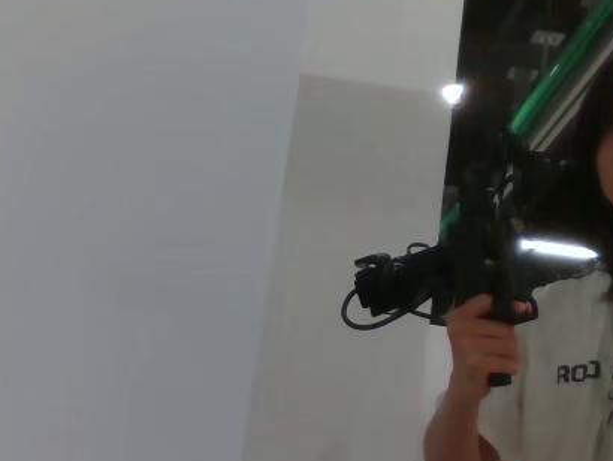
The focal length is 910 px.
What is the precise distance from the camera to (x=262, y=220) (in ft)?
3.025

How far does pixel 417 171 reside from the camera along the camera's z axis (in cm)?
199.2

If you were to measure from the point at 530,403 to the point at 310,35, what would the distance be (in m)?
1.258

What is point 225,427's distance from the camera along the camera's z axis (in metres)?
0.850

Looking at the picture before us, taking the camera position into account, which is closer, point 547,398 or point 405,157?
point 547,398

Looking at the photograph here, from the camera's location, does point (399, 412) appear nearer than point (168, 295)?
No

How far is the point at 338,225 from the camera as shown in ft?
6.360

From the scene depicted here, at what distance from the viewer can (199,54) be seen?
96.4 cm

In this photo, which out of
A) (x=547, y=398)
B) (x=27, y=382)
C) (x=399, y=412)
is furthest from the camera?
(x=399, y=412)

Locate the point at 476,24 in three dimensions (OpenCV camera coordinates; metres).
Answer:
(0.840, -1.024, 4.700)

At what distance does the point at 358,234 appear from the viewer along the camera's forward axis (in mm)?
1932

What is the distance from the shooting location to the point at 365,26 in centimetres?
212.2

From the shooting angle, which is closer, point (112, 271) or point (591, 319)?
point (112, 271)

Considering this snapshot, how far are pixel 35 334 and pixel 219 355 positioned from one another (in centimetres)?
17.5

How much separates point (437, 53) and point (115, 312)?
141.3 cm

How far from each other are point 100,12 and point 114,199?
0.681 feet

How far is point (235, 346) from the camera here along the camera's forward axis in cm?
87.6

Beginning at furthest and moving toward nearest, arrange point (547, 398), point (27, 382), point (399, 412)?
point (399, 412), point (547, 398), point (27, 382)

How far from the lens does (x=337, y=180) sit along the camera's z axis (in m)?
1.977

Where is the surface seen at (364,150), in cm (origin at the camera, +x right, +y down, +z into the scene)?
(12.4, -17.4, 200.5)

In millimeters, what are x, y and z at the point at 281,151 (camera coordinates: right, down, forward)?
(-26, -82, 950)

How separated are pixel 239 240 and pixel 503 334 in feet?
0.881

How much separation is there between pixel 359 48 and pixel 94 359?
4.597 ft
